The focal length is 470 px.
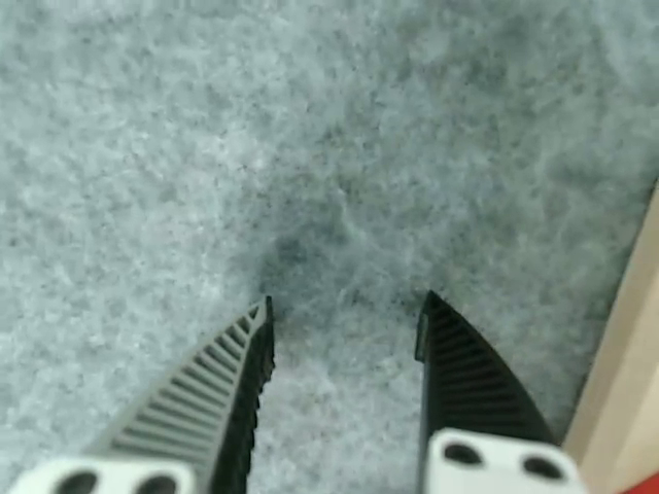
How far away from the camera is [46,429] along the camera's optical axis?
0.399 feet

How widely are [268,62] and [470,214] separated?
0.181 ft

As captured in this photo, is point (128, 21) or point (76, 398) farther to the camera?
point (76, 398)

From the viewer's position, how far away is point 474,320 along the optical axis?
0.378ft

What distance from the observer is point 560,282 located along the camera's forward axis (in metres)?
0.113

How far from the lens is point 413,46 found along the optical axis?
3.76 inches

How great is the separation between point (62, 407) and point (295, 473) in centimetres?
6.3

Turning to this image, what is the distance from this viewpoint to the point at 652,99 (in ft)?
0.329

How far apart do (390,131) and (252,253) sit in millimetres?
41

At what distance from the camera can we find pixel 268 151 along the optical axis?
3.95 inches

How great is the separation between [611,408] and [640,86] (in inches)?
2.88

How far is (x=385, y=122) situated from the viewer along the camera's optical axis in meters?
0.099

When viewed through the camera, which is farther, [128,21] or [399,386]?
[399,386]

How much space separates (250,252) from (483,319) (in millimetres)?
59

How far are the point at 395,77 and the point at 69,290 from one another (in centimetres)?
8.8

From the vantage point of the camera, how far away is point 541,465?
71 millimetres

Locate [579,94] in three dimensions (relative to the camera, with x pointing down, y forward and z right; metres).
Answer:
(-0.031, 0.099, 0.055)

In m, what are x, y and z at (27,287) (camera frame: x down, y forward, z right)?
(0.011, 0.109, -0.068)

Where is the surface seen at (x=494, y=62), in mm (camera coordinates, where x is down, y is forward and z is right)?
(-37, 97, 36)

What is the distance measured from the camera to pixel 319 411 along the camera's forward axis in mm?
122
